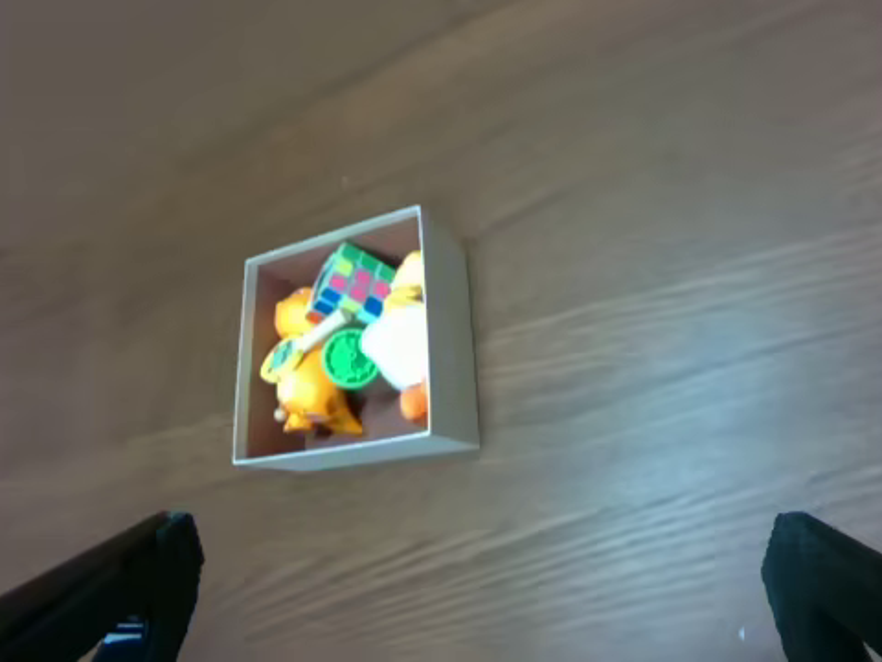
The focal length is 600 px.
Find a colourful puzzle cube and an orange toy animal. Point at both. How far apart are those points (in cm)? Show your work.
Colourful puzzle cube: pixel (355, 278), depth ≈ 53.1 cm
Orange toy animal: pixel (315, 405), depth ≈ 51.9 cm
Difference in the image plane ≈ 11.6 cm
Depth difference = 53.1 − 51.9 = 1.2 cm
Straight-line distance = √(difference in the image plane² + depth difference²) = √(11.6² + 1.2²) = 11.7 cm
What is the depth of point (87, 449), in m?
0.720
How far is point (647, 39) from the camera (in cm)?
55.7
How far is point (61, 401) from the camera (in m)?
0.770
